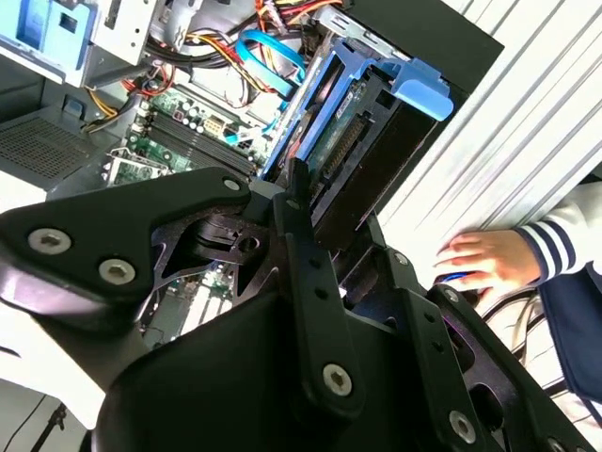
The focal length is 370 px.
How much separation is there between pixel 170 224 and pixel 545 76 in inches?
18.69

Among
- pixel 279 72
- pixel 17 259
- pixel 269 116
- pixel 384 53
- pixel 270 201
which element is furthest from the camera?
pixel 269 116

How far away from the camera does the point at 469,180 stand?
47.6 cm

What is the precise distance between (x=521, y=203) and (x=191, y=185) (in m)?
0.50

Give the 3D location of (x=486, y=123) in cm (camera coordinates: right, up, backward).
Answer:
(22.3, 12.0, -44.0)

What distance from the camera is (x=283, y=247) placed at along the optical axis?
0.311ft

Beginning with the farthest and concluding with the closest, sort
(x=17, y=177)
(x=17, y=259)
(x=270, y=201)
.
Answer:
1. (x=17, y=177)
2. (x=270, y=201)
3. (x=17, y=259)

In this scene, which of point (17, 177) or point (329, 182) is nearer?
point (329, 182)

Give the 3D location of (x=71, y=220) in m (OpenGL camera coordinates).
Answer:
(-0.045, 0.001, -0.072)

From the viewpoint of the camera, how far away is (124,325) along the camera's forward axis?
68 millimetres

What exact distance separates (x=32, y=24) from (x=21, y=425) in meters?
1.48

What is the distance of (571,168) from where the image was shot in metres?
0.46

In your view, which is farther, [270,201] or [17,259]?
[270,201]

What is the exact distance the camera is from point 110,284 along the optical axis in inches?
2.53

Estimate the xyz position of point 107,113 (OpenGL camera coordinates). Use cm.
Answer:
(-20.2, 11.6, -38.8)

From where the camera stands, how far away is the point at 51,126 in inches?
15.91

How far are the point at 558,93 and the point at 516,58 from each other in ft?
0.22

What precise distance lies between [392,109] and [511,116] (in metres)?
0.40

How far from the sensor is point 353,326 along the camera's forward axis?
0.09 m

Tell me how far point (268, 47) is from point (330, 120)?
0.721ft

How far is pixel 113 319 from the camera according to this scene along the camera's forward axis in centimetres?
6.5

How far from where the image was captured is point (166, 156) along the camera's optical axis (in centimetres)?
45.3

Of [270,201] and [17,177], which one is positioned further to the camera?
[17,177]
